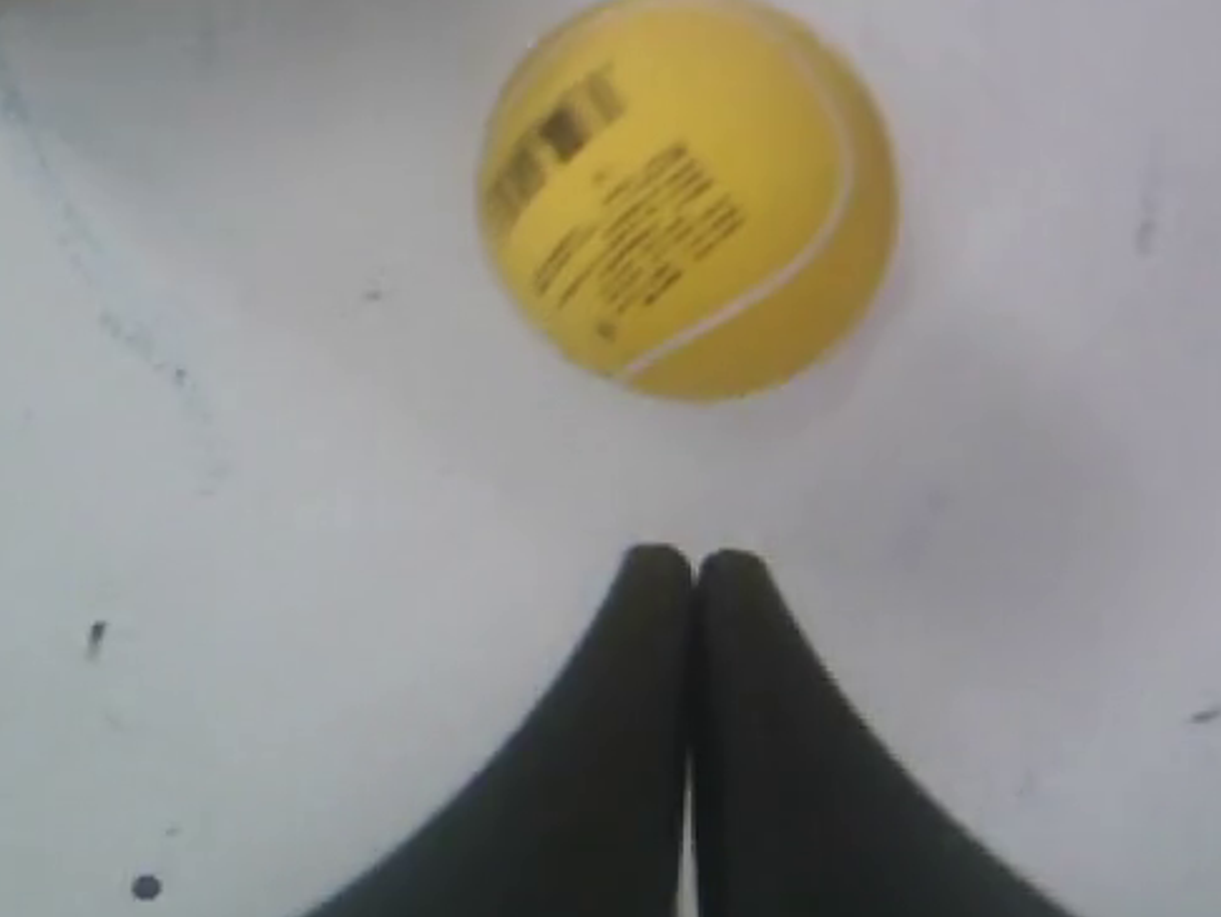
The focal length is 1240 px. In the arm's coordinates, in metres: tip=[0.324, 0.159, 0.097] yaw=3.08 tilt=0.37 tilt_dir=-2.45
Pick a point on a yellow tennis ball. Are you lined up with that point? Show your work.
Yellow tennis ball: at (689, 189)
Where the gripper would land: (535, 446)
Gap right in the image ≈ 0.010 m
Gap up in the image ≈ 0.044 m
Image right, in the arm's axes = (cos(yaw), sin(yaw)) = (cos(3.08), sin(3.08)) = (-0.998, 0.062)
Image up, in the arm's axes = (-sin(yaw), cos(yaw)) = (-0.062, -0.998)
Move = gap right × image right + gap up × image up = 0.010 × (-0.998, 0.062) + 0.044 × (-0.062, -0.998) = (-0.013, -0.043) m
Goal = tip + move = (0.324, 0.159) + (-0.013, -0.043) = (0.311, 0.116) m
Distance to move = √((-0.013)² + (-0.043)²) = 0.045 m
Lined up (within 0.02 m)? 0.045 ≥ 0.02, so no
